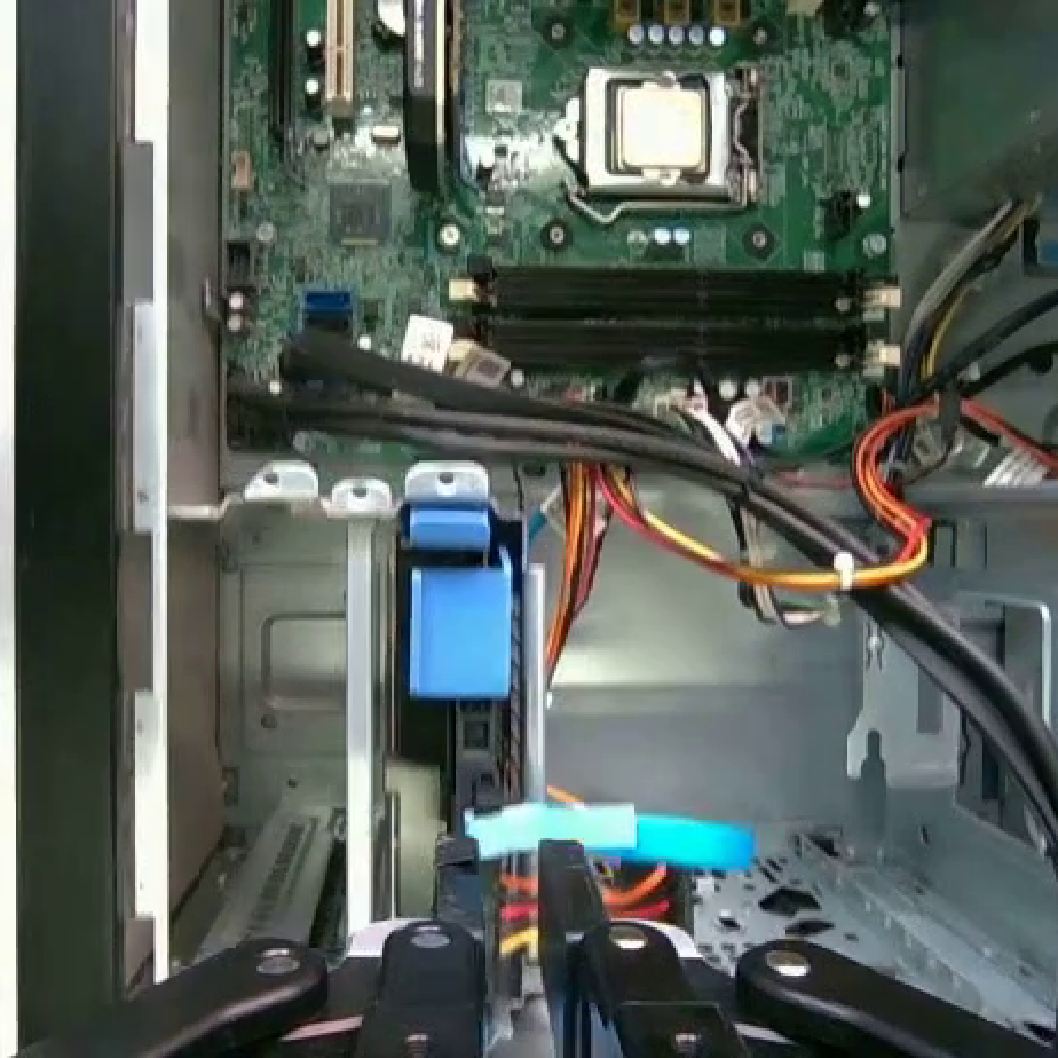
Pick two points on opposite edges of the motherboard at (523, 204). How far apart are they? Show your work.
True size ≈ 24.5 cm
Edge pixels: (227, 204), (891, 204)
Size in the image = 891 - 227 = 664 px
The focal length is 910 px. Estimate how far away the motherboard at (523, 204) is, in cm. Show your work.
Distance = focal length * true size / size in the image = 910 * 24.5 / 664 = 33.6 cm
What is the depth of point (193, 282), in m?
0.293
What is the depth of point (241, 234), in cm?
32.6
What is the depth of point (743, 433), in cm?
31.8
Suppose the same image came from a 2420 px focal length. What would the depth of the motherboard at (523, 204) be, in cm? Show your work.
Distance = focal length * true size / size in the image = 2420 * 24.5 / 664 = 89.3 cm
